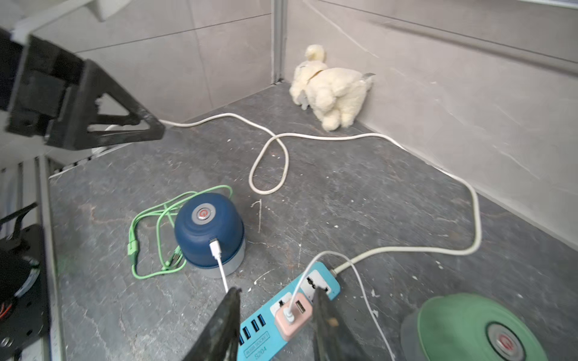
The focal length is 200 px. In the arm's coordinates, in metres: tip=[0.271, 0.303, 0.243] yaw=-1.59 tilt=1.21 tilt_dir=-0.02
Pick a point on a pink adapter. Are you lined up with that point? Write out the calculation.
Pink adapter: at (292, 315)
Where the gripper would land if it went straight down: (274, 348)
Error right in the picture: about 0.018 m
Error up in the picture: about 0.022 m
Picture right, in the arm's axes = (cos(yaw), sin(yaw)) = (cos(-1.59), sin(-1.59)) = (-0.019, -1.000)
Picture up, in the arm's axes = (-sin(yaw), cos(yaw)) = (1.000, -0.019)
Move = error right * picture right + error up * picture up = 0.018 * (-0.019, -1.000) + 0.022 * (1.000, -0.019) = (0.022, -0.018) m
New position = tip + move = (0.271, 0.303) + (0.022, -0.018) = (0.293, 0.285) m
Distance to move = sqrt(0.022^2 + (-0.018)^2) = 0.028 m
Lined up (within 0.02 m)? 0.028 >= 0.02, so no
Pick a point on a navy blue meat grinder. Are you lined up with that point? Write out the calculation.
Navy blue meat grinder: at (208, 229)
Where the gripper would land if it went straight down: (274, 348)
Error right in the picture: about -0.084 m
Error up in the picture: about 0.098 m
Picture right, in the arm's axes = (cos(yaw), sin(yaw)) = (cos(-1.59), sin(-1.59)) = (-0.019, -1.000)
Picture up, in the arm's axes = (-sin(yaw), cos(yaw)) = (1.000, -0.019)
Move = error right * picture right + error up * picture up = -0.084 * (-0.019, -1.000) + 0.098 * (1.000, -0.019) = (0.100, 0.082) m
New position = tip + move = (0.271, 0.303) + (0.100, 0.082) = (0.371, 0.385) m
Distance to move = sqrt(0.100^2 + 0.082^2) = 0.129 m
Lined up (within 0.02 m)? 0.129 >= 0.02, so no
